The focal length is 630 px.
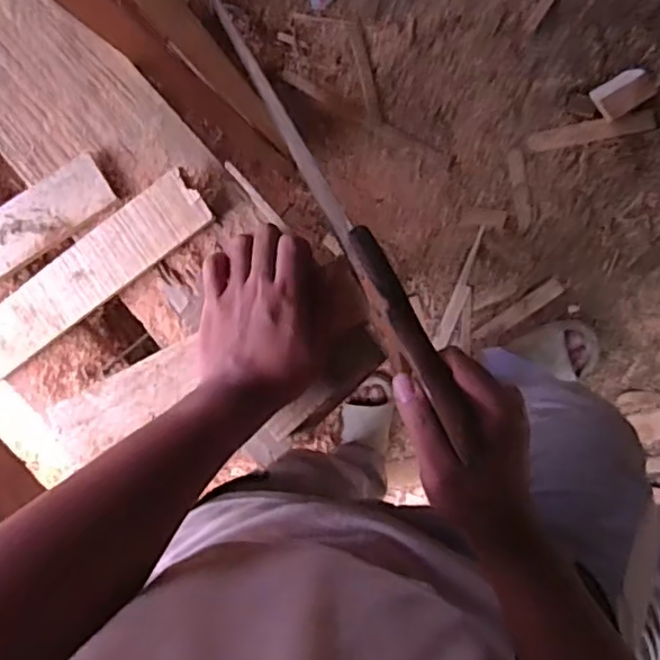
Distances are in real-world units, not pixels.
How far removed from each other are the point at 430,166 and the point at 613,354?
1.622 ft

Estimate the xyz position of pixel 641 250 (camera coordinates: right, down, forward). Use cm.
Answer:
(57.9, -15.2, 119.4)

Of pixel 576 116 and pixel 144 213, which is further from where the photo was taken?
pixel 576 116

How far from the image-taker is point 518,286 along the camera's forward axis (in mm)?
1224

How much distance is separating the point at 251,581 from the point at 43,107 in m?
0.483

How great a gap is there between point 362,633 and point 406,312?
0.621 feet

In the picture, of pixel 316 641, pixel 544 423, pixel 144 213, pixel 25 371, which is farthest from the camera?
pixel 544 423

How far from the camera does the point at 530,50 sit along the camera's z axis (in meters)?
1.190

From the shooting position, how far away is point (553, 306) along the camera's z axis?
122.7 centimetres

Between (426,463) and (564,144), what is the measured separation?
37.90 inches

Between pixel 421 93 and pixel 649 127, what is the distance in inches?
16.43

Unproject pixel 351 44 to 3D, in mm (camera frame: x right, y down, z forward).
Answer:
(43, -572, 1225)

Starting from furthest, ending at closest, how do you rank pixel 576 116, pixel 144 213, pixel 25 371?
pixel 576 116 > pixel 25 371 > pixel 144 213

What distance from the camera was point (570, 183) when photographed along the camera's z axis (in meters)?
1.192

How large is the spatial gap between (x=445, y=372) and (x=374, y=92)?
0.939 meters

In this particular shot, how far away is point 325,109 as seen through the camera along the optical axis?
122.3 centimetres

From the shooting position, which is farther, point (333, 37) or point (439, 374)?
point (333, 37)

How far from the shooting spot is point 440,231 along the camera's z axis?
4.014ft

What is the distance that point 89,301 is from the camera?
570 mm

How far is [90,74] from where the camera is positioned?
0.587m

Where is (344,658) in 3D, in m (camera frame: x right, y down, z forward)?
(0.007, 0.161, 0.330)

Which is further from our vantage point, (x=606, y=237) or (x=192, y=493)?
(x=606, y=237)

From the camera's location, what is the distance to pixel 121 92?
58.1 cm
